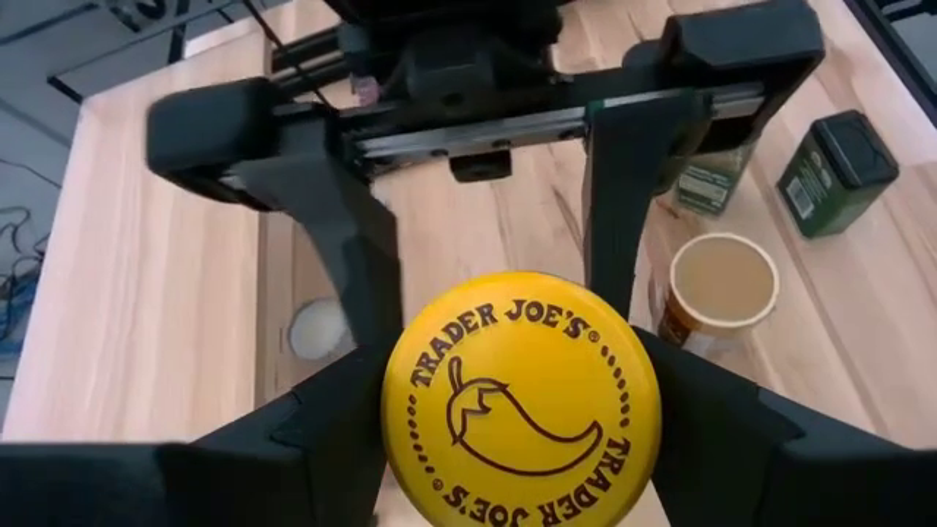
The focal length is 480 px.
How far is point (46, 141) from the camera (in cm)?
202.0
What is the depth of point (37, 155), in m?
2.01
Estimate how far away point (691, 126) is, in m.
0.12
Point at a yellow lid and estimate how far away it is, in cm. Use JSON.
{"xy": [521, 397], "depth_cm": 7.6}
